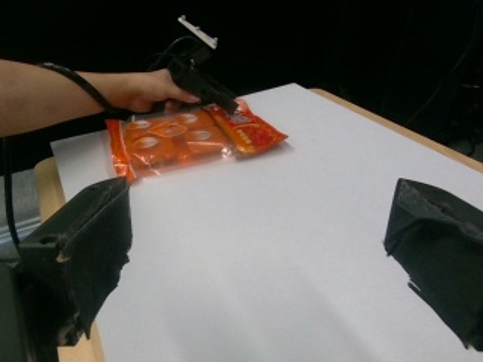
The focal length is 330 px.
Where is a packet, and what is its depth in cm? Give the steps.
Position in the image: (163, 142)
Endpoints: (112, 151), (268, 125)
Size in pixels = √((268 - 112)² + (151 - 125)²) = 158 px
Real size ≈ 24.7 cm
Distance = focal length · real size / size in pixels = 330 · 24.7 / 158 = 51.6 cm
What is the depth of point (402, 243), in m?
0.089
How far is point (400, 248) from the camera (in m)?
0.089
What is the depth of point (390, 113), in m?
1.553
